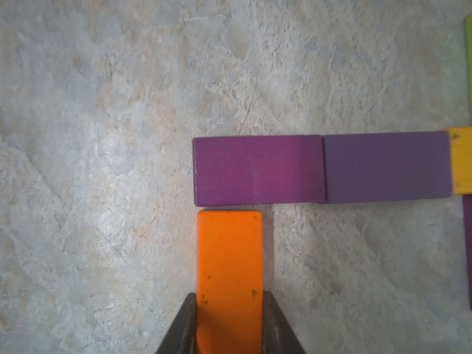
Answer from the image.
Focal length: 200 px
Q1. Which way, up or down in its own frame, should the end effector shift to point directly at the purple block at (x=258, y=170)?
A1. up

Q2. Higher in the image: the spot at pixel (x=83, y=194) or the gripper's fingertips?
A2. the spot at pixel (x=83, y=194)

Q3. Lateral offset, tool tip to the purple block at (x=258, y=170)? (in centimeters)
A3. right 1.4 centimeters

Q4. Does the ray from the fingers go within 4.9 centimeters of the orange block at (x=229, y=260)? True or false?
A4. true

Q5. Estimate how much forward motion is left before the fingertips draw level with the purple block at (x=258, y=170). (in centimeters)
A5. 2.4 centimeters

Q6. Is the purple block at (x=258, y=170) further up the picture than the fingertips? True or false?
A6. true

